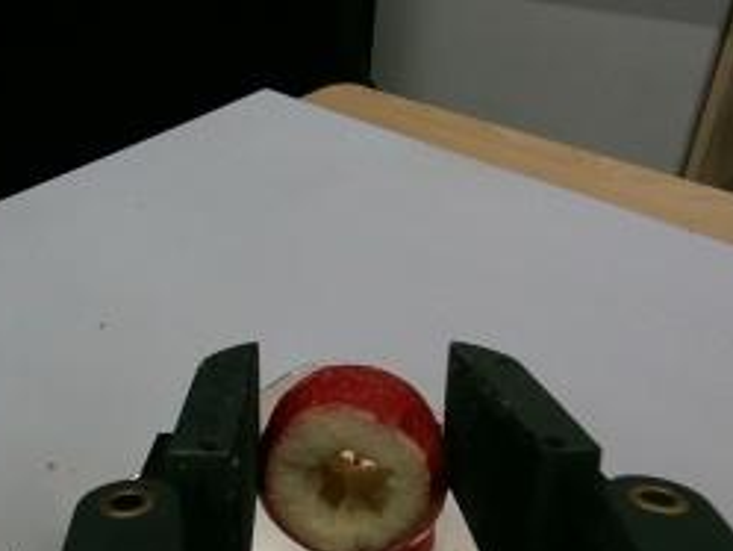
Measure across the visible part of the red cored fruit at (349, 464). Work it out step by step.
Real size ≈ 2.3 cm
Edges: (263, 464), (443, 464)
Size in the image = 443 - 263 = 180 px
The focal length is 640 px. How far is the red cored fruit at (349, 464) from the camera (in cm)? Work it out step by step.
Depth = focal length * real size / size in the image = 640 * 2.3 / 180 = 8.2 cm
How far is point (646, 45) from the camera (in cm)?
126.2
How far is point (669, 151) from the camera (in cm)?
134.0
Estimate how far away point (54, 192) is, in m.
0.509
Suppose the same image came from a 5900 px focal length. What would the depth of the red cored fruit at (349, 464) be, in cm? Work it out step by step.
Depth = focal length * real size / size in the image = 5900 * 2.3 / 180 = 75.4 cm
